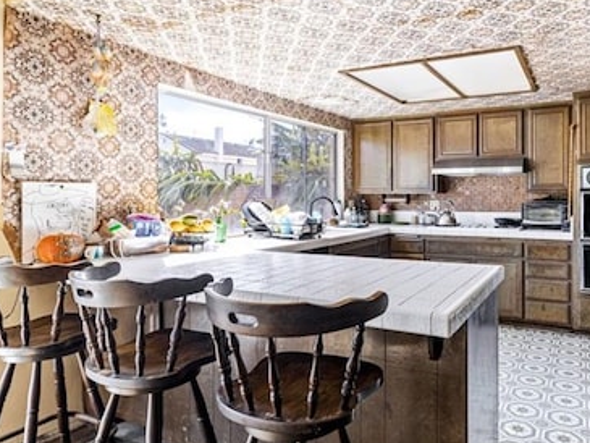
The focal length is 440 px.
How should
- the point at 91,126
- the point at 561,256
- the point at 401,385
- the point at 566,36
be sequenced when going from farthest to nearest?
the point at 561,256
the point at 91,126
the point at 566,36
the point at 401,385

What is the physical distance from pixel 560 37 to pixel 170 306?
2478 mm

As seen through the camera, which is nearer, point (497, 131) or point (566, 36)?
point (566, 36)

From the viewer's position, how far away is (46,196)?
2.48 meters

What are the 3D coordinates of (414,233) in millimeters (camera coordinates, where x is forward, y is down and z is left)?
(4286, 117, -1234)

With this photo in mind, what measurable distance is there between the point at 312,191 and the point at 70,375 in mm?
2830

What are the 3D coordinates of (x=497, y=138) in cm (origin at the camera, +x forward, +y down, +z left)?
(413, -86, -209)

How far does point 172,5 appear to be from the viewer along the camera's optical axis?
2.15m

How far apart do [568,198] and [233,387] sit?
12.7 feet

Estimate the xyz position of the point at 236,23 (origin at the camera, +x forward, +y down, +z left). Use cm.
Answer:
(231, -105, 29)

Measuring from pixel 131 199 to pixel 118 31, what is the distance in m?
0.97

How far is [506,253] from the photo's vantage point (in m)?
3.81

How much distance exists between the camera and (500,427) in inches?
88.2

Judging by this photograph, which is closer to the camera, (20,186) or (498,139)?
(20,186)

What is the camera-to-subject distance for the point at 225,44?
105 inches

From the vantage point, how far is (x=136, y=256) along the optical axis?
2.60m

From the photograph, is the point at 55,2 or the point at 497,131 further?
the point at 497,131

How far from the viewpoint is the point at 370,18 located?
2103 millimetres

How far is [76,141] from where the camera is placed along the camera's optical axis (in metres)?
2.61

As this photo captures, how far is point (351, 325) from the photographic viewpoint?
107 cm

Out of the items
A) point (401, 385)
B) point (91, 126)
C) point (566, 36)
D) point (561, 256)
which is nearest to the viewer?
point (401, 385)

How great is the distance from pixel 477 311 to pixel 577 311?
2.70 m

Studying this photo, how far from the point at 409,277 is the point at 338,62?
176 cm
